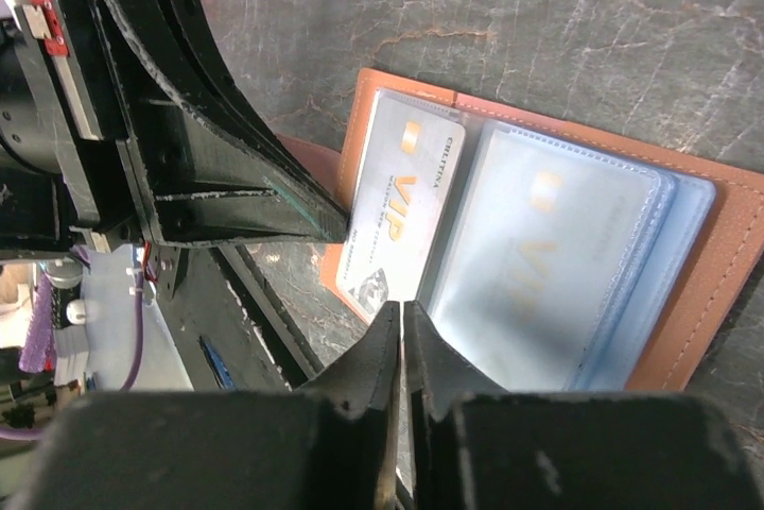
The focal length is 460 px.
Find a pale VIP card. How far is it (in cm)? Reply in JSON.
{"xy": [416, 137], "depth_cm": 16.8}
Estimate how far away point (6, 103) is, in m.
0.174
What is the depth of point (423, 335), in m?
0.108
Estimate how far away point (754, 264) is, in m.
0.104
